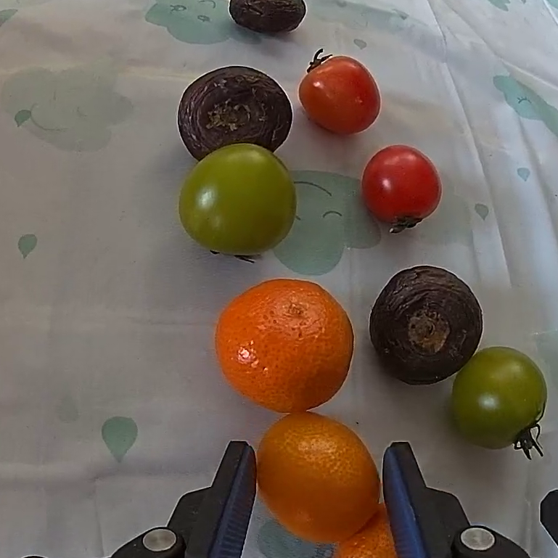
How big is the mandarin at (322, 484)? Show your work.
Real size ≈ 3.9 cm
Opposite edges: (278, 419), (354, 532)
Size in pixels = √((354 − 278)² + (532 − 419)²) = 136 px
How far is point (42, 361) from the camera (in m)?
0.12
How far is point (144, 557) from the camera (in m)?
0.07
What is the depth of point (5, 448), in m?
0.11
